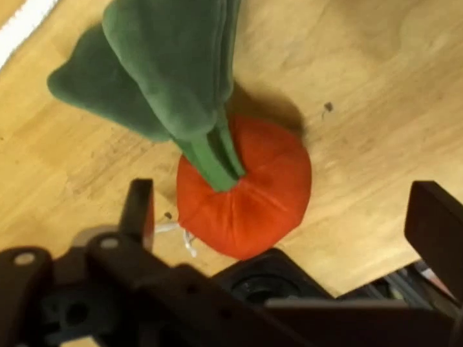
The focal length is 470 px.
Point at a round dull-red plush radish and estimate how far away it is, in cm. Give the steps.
Pixel: (240, 220)
Opposite edges: (188, 230), (302, 145)
Apparent size = √((302 − 188)² + (230 − 145)²) = 142 px
Physical size ≈ 8.2 cm
Depth = focal length × physical size ÷ apparent size = 470 × 8.2 ÷ 142 = 27.1 cm
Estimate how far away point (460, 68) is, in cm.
26.6
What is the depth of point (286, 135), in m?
0.272
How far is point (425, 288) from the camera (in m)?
1.288
